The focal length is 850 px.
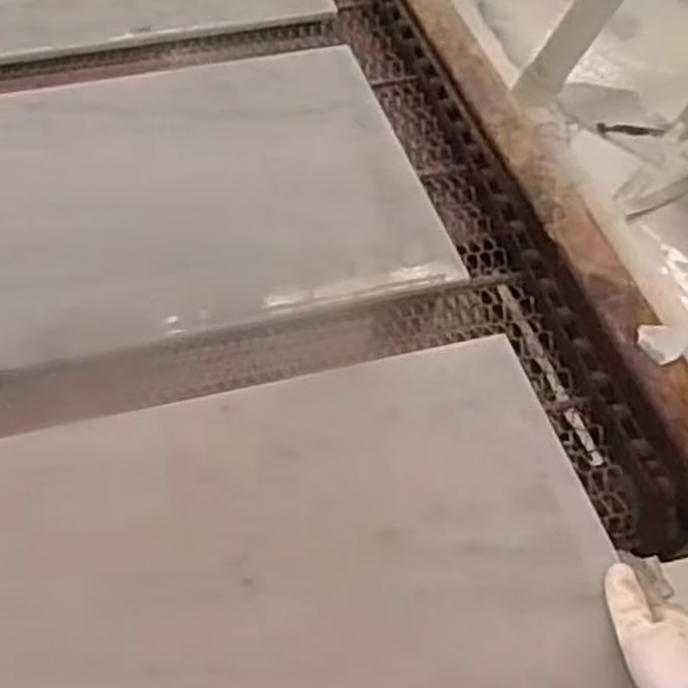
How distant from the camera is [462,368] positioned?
27.91 inches

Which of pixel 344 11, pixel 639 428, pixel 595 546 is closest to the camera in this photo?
pixel 595 546

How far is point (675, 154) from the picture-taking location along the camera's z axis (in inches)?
75.17

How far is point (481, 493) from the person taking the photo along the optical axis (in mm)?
650

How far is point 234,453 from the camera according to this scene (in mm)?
603

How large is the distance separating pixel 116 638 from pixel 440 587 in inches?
8.74

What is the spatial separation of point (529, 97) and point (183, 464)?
1400 millimetres

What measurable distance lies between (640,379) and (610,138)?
1.321 m

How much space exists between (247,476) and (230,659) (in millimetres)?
124

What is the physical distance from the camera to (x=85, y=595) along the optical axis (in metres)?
0.526

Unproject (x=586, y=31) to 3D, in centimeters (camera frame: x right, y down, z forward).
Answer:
(42.9, -57.2, 167.4)

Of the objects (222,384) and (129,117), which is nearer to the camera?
(222,384)

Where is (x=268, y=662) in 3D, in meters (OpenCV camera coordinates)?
(-0.050, 0.204, 0.543)

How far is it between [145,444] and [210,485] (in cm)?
5.3

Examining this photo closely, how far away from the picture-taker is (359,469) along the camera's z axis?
2.083 feet

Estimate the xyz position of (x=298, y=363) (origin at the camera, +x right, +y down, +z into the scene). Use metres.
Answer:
(-0.039, 0.016, 0.686)

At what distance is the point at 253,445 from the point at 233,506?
5.0 centimetres

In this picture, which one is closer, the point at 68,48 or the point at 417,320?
the point at 417,320

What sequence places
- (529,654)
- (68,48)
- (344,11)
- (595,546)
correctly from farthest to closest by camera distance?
(344,11) → (68,48) → (595,546) → (529,654)

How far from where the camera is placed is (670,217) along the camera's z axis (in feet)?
6.038

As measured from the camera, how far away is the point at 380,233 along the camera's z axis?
2.500ft

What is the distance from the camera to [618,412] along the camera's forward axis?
712 mm

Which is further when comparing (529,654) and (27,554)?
(529,654)
